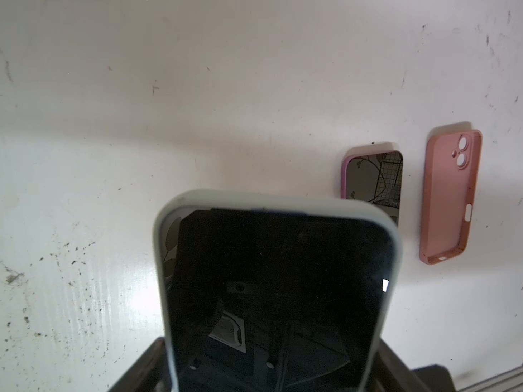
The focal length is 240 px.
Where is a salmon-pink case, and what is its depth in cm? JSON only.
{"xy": [454, 151], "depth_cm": 28.5}
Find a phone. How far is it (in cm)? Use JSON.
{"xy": [255, 328], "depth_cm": 8.7}
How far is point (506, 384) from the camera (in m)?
0.478
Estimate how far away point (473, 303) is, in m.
0.375
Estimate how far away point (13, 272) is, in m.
0.170
